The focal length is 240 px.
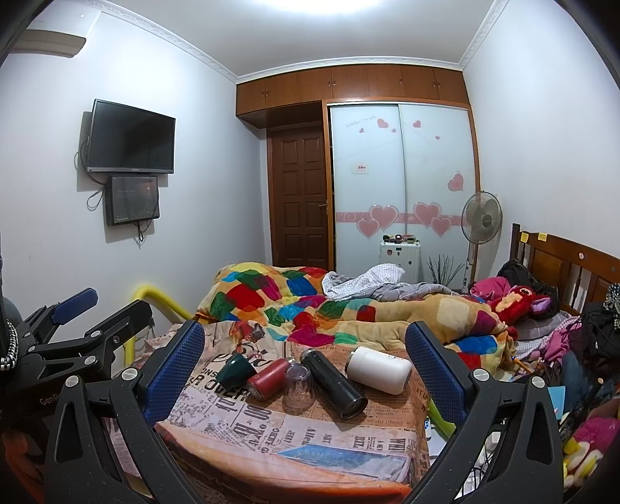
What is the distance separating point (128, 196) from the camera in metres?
1.129

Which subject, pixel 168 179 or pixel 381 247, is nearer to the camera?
pixel 168 179

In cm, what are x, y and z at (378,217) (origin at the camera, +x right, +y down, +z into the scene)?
(73.7, -37.8, 223.3)

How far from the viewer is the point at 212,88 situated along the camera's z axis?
1.857 meters

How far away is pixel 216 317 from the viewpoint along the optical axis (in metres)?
1.000

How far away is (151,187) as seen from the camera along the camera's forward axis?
1.300m

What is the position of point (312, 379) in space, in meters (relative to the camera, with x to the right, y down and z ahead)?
(0.022, 0.256, 0.454)

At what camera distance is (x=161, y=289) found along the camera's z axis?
1505mm

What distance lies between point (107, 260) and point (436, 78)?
3.192 metres

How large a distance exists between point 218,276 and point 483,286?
160.9 centimetres

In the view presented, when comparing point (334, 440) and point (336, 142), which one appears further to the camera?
point (336, 142)

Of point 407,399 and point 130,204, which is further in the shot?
point 130,204

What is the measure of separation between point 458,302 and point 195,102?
93.18 inches

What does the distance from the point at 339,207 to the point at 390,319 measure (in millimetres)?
1631

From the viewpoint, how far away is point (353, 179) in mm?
2223

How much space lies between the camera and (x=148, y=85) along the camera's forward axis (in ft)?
3.668

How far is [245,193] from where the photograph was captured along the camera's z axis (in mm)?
2736
